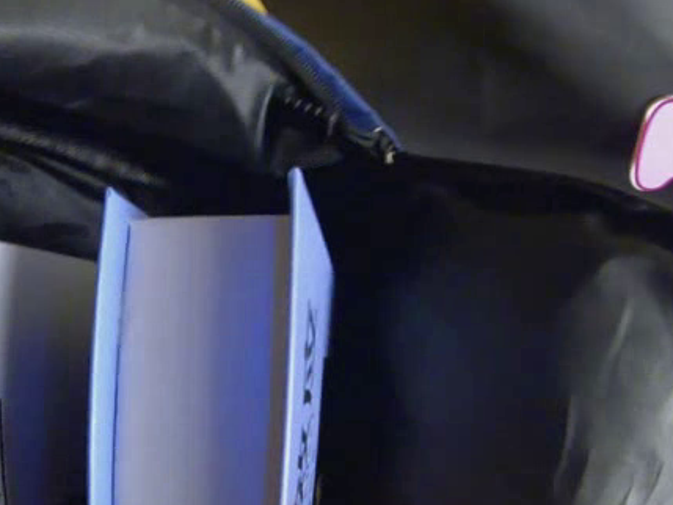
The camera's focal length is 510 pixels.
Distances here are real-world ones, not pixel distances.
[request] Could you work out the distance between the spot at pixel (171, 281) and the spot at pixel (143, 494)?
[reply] 4.1 centimetres
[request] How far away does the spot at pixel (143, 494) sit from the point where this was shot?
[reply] 6.6 centimetres
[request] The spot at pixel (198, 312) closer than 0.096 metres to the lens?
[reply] Yes
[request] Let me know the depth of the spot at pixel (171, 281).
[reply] 7.7 centimetres
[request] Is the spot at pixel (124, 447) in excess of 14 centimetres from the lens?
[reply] No
